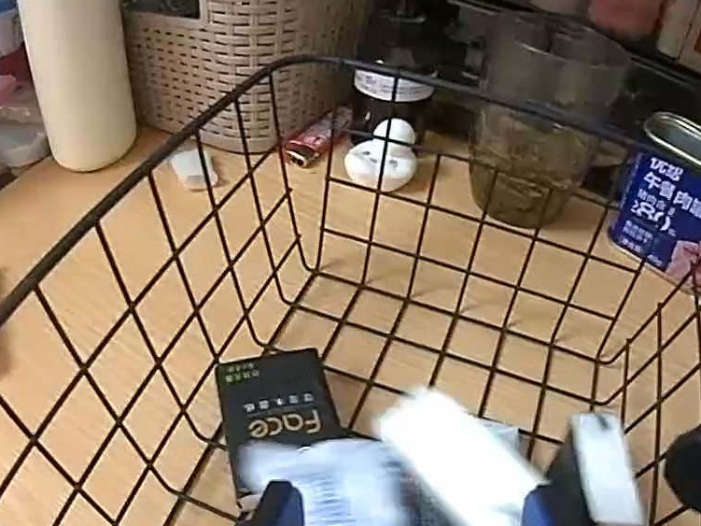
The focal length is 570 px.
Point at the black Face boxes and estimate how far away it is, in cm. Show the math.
Position in the image: (276, 412)
Endpoints: (223, 434), (328, 386)
Apparent span = √((328 - 223)² + (434 - 386)²) = 115 px
Real span ≈ 4.7 cm
Depth = focal length × real span / apparent span = 570 × 4.7 / 115 = 23.3 cm
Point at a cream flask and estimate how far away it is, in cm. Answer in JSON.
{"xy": [71, 38], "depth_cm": 26.5}
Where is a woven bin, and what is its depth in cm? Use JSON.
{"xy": [248, 29], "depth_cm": 28.9}
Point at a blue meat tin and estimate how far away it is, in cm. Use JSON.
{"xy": [687, 225], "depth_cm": 31.4}
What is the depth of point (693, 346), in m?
0.31
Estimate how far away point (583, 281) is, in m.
0.34
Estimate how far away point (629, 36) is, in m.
0.31
